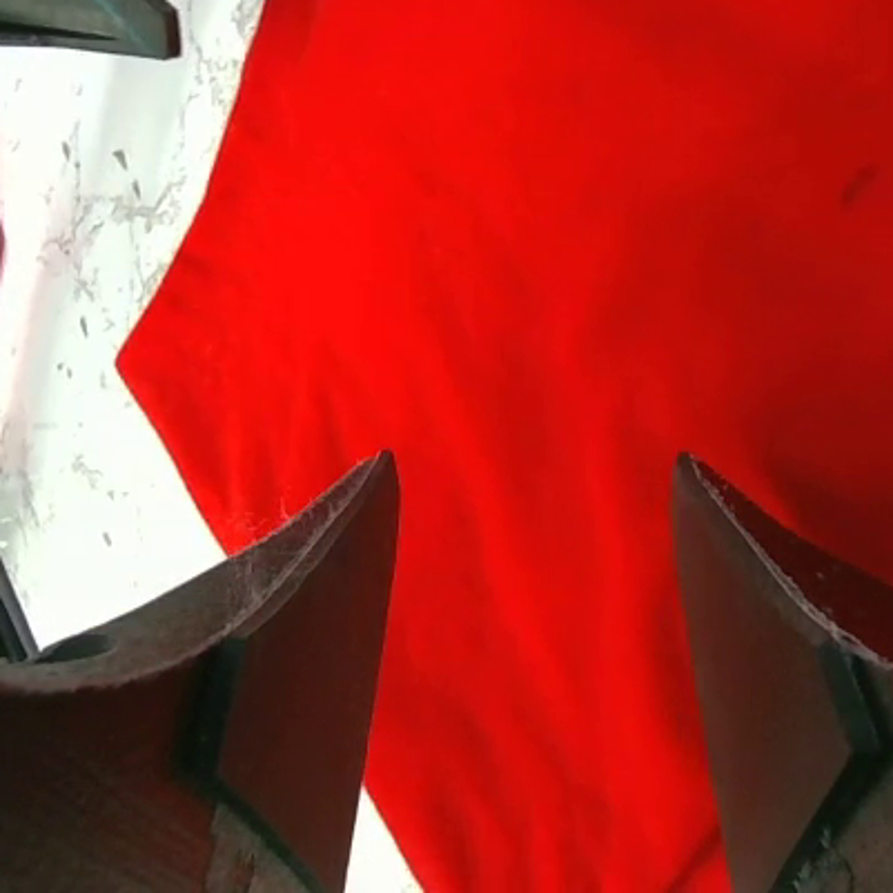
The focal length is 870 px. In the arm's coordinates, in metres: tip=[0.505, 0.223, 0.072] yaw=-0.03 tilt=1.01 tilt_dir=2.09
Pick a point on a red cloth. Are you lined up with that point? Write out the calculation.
Red cloth: pixel (649, 145)
Going straight down, the gripper lands at: (655, 452)
Gap right in the image ≈ 0.002 m
Gap up in the image ≈ 0.061 m
Image right, in the arm's axes = (cos(yaw), sin(yaw)) = (cos(-0.03), sin(-0.03)) = (1.000, -0.030)
Image up, in the arm's axes = (-sin(yaw), cos(yaw)) = (0.030, 1.000)
Move = gap right * image right + gap up * image up = 0.002 * (1.000, -0.030) + 0.061 * (0.030, 1.000) = (0.004, 0.061) m
New position = tip + move = (0.505, 0.223) + (0.004, 0.061) = (0.509, 0.284) m
Distance to move = sqrt(0.004^2 + 0.061^2) = 0.061 m
Lined up (within 0.02 m)? 0.061 >= 0.02, so no
